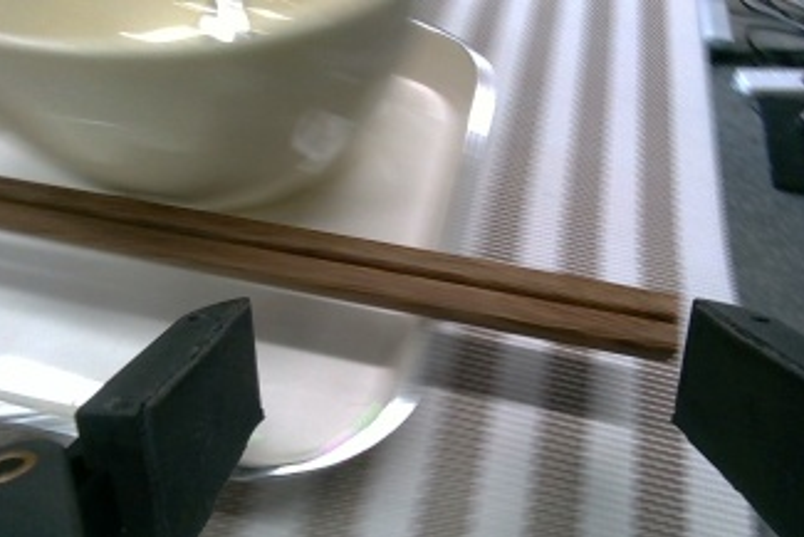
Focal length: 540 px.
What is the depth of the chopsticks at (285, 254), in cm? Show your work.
Physical span ~ 1.3 cm
Edge pixels: (280, 286), (291, 228)
Span in the image = sqrt((291 - 280)**2 + (286 - 228)**2) = 59 px
Depth = focal length * physical span / span in the image = 540 * 1.3 / 59 = 11.9 cm
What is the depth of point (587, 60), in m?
0.204
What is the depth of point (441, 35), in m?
0.172
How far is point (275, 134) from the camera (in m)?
0.108
